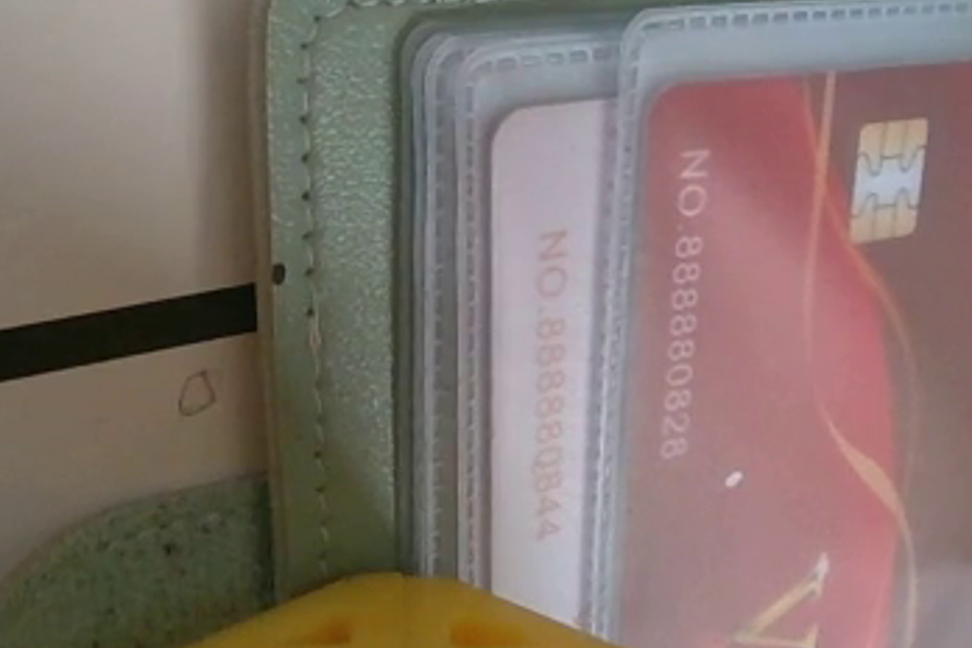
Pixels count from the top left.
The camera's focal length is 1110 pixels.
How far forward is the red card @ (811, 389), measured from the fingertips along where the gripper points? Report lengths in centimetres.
1.5
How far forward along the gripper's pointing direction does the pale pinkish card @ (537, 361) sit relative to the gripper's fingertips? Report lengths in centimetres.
0.6
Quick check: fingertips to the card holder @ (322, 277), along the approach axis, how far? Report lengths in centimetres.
0.5
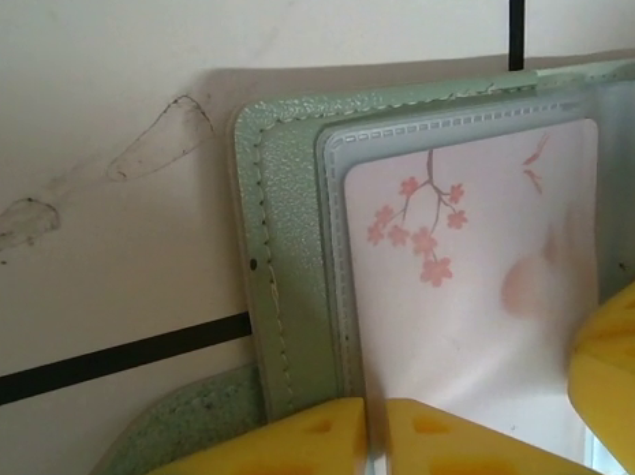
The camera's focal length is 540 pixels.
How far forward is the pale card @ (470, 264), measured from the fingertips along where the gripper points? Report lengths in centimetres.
1.5
